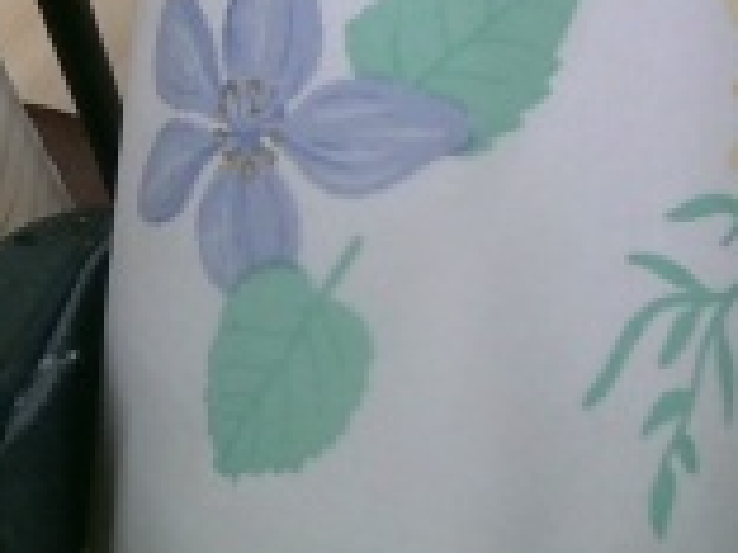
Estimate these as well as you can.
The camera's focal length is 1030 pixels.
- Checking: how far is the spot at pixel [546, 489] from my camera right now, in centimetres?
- about 5.1 centimetres
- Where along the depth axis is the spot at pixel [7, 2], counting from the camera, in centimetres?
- about 22.9 centimetres
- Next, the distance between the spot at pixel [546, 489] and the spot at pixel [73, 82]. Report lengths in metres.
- about 0.104 metres
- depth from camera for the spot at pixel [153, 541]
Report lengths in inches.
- about 2.3 inches
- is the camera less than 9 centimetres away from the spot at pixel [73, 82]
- nope
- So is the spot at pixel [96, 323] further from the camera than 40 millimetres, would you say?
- yep
